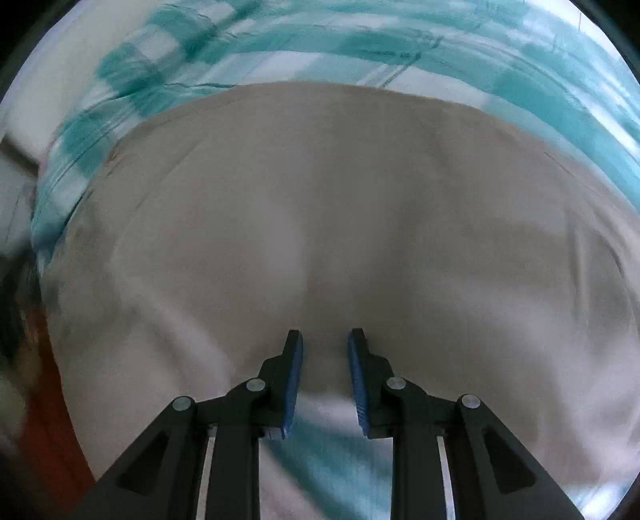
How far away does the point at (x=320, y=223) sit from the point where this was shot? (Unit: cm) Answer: That's 12.0 cm.
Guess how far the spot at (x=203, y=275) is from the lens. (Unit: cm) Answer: Maybe 12.8 cm.
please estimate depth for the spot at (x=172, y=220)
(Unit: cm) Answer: It's 14.5 cm away.
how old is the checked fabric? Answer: Can't tell its age from a photo.
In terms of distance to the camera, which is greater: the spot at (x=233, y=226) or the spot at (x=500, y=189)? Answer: That would be the spot at (x=233, y=226).
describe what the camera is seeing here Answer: An open black two-jaw gripper is over a plain beige-grey piece of fabric, with teal-and-white checked cloth around it.
